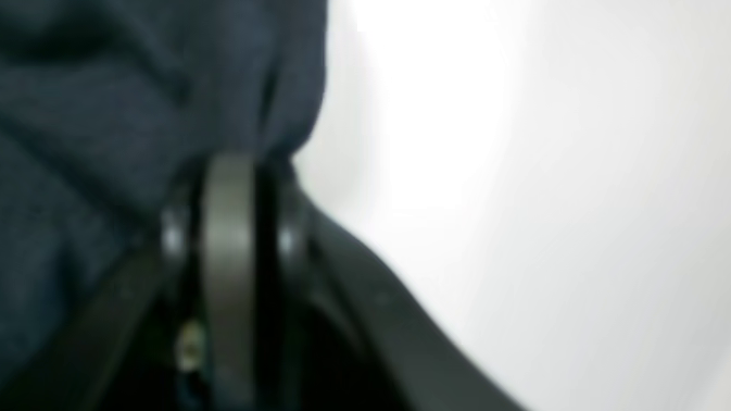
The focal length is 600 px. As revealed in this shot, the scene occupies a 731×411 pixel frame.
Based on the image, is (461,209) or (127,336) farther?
(461,209)

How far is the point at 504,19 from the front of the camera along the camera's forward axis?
0.168 m

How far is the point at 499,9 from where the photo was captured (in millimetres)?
167

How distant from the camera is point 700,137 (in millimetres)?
196

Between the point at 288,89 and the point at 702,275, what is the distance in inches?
5.49

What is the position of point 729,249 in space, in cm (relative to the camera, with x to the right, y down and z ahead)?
(10.7, 1.4, 20.1)

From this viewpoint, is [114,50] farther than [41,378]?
Yes

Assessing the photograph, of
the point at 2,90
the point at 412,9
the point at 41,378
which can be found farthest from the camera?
the point at 412,9

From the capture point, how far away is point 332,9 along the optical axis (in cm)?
15.0

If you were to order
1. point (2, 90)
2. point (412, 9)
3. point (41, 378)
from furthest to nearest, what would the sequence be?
point (412, 9) → point (2, 90) → point (41, 378)

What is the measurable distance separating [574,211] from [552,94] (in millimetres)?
32

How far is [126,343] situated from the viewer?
69 mm

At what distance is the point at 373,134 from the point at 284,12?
0.037 m

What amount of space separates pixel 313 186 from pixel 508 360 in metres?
0.072

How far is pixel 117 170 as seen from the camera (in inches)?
4.70

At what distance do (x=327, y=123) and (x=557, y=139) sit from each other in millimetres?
66

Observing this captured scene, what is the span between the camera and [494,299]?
0.545ft

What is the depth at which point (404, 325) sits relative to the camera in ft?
0.253

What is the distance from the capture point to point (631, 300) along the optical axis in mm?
184

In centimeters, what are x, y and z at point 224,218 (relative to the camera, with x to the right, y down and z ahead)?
(-2.3, 0.2, 9.3)

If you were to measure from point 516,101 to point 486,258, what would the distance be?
42 mm

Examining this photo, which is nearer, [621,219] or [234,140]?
[234,140]

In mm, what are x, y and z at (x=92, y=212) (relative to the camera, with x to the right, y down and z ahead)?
(-58, 1, 120)
